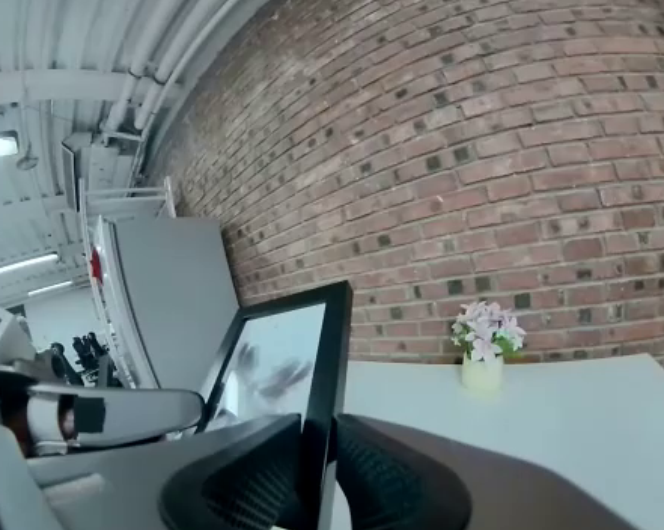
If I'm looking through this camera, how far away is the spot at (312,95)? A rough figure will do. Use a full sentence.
In camera coordinates, the spot at (312,95) has a depth of 76 centimeters.
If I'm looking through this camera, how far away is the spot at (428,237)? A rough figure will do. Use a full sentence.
In camera coordinates, the spot at (428,237) has a depth of 62 centimeters.
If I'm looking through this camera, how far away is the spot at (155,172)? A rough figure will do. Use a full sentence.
In camera coordinates, the spot at (155,172) has a depth of 169 centimeters.
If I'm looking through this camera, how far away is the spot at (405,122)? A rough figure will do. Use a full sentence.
In camera coordinates, the spot at (405,122) has a depth of 61 centimeters.
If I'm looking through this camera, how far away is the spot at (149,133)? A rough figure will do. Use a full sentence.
In camera coordinates, the spot at (149,133) has a depth of 154 centimeters.
